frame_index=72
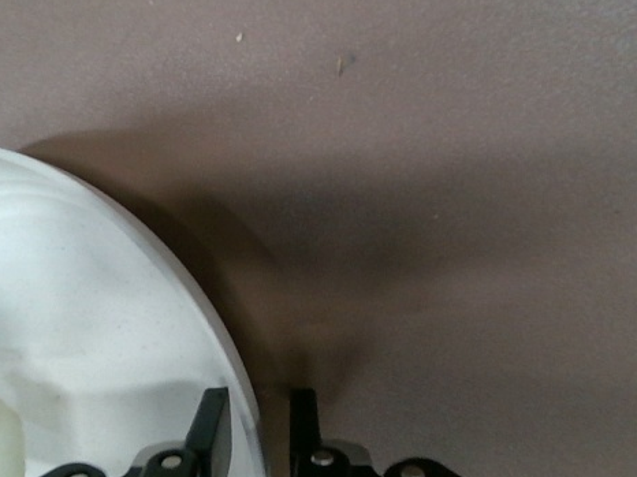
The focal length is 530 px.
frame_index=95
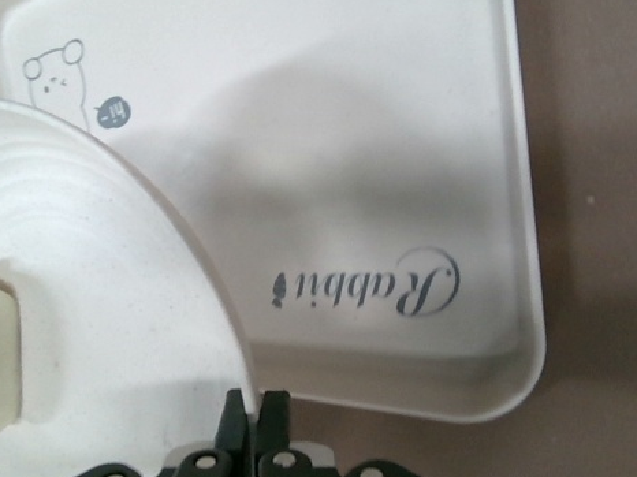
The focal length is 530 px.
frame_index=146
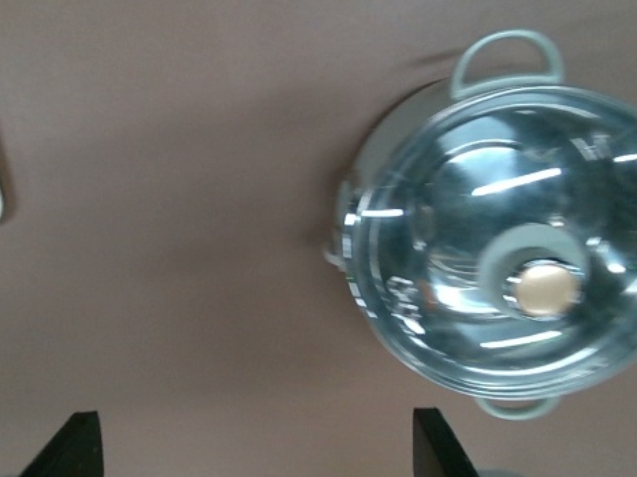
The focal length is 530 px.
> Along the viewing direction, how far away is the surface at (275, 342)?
The surface at (275, 342) sits about 57.8 centimeters away.
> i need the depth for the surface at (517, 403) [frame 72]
Roughly 14.1 centimeters.
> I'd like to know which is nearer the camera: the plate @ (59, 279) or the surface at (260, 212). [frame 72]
Going with the surface at (260, 212).
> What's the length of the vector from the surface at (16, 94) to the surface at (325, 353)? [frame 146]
roughly 41.3 centimeters
